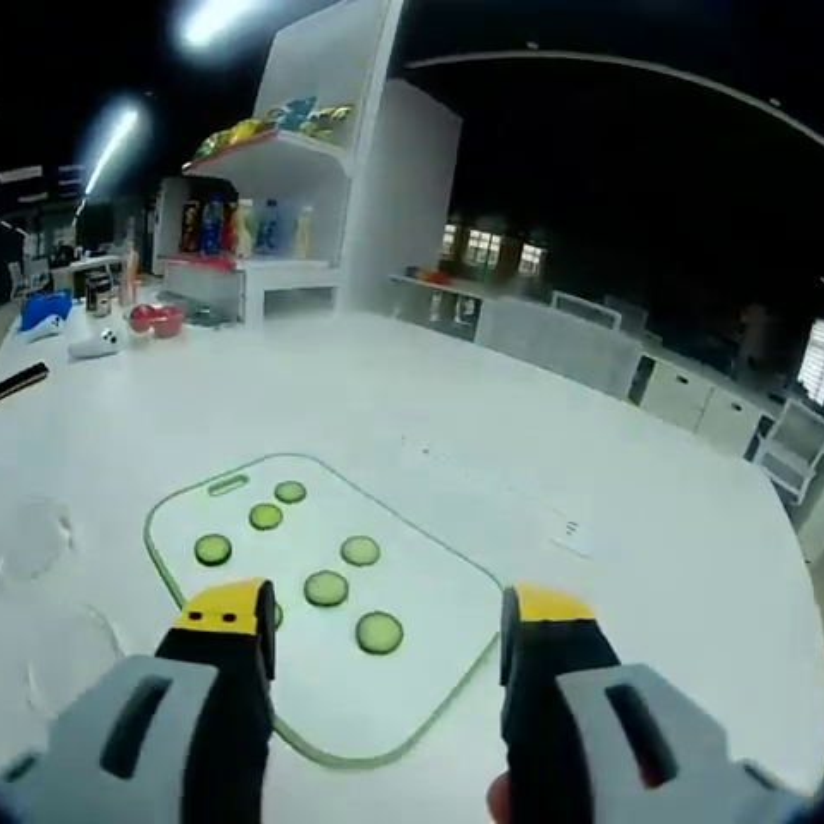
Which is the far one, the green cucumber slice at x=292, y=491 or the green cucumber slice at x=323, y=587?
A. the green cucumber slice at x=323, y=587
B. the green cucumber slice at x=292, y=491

B

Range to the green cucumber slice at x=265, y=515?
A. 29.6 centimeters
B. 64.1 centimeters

A

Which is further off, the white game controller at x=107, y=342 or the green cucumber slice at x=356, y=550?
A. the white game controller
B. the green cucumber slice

A

